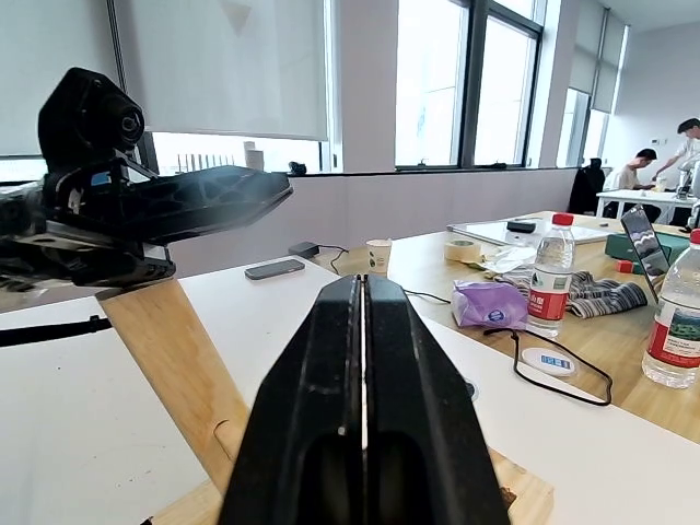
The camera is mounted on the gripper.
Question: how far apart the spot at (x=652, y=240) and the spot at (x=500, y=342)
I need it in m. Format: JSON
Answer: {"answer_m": 0.493}

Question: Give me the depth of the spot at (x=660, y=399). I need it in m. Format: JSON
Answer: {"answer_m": 0.393}

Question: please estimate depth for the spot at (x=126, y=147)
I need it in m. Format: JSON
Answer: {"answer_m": 0.179}

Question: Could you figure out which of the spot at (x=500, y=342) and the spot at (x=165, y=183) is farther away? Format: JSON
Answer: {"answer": "spot at (x=500, y=342)"}

